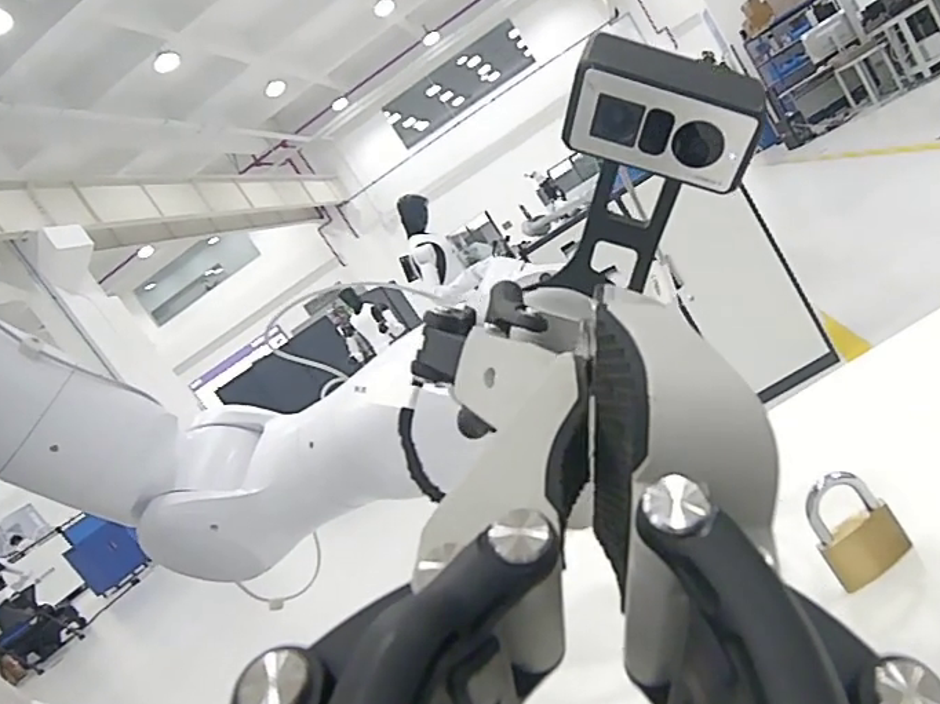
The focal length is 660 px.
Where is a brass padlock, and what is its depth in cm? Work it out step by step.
Position in the image: (864, 547)
Endpoints: (820, 547), (885, 503)
Size in pixels = sqrt((885 - 820)^2 + (547 - 503)^2) = 78 px
Physical size ≈ 4.3 cm
Distance from the camera = focal length * physical size / size in pixels = 660 * 4.3 / 78 = 36.4 cm
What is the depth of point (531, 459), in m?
0.10
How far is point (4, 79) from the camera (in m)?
4.35
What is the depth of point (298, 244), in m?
6.56
